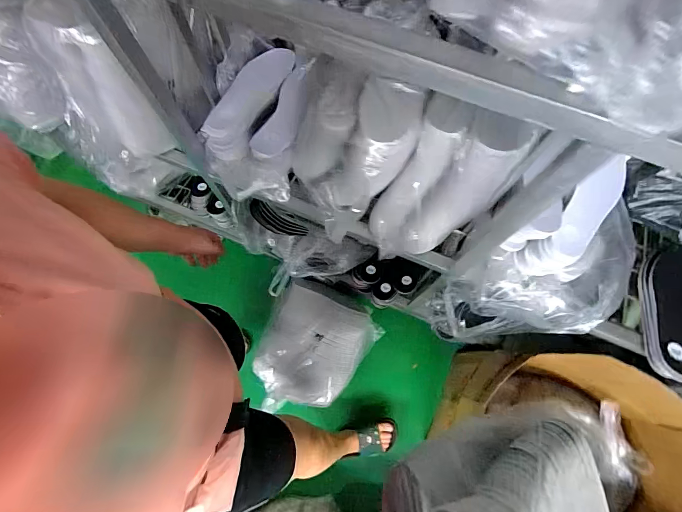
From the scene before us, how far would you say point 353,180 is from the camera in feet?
1.605

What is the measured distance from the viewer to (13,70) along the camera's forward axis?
0.607 m

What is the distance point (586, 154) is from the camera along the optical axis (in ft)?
0.930

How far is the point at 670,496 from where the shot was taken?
771 mm

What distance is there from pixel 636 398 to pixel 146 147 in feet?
3.985

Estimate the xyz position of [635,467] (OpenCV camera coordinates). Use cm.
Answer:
(71.9, 51.7, 83.9)

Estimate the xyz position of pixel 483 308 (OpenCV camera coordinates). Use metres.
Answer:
(0.243, 0.089, 0.586)

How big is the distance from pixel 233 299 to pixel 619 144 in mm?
1157

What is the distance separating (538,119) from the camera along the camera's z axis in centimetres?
27.3

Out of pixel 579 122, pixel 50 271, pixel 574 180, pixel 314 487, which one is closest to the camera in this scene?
pixel 50 271

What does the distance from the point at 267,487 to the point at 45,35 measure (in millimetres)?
767

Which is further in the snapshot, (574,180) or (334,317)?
(334,317)

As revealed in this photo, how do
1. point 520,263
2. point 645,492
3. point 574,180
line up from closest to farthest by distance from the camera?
point 574,180 → point 520,263 → point 645,492

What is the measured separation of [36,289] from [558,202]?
21.53 inches

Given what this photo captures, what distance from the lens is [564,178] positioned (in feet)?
1.029

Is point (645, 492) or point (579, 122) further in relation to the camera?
point (645, 492)

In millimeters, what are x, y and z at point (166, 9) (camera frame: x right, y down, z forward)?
(-246, -348, 485)

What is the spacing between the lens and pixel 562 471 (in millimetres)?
394

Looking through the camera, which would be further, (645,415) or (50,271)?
(645,415)

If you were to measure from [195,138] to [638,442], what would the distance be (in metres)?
1.220

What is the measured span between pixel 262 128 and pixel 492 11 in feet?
1.409

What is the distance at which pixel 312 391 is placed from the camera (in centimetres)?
89.7

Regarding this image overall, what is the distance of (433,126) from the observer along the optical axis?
0.428 metres
